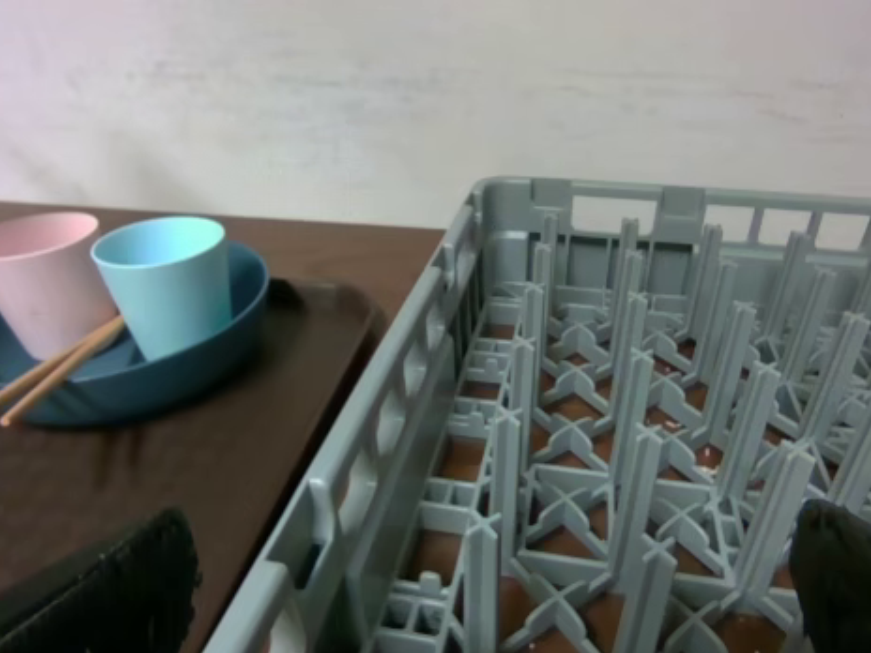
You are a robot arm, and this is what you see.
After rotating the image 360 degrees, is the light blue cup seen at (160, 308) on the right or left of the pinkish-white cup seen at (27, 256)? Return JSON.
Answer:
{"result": "right"}
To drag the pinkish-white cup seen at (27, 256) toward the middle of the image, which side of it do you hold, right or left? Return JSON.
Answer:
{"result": "right"}
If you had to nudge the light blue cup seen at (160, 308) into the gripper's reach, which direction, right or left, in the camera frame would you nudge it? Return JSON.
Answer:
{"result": "right"}
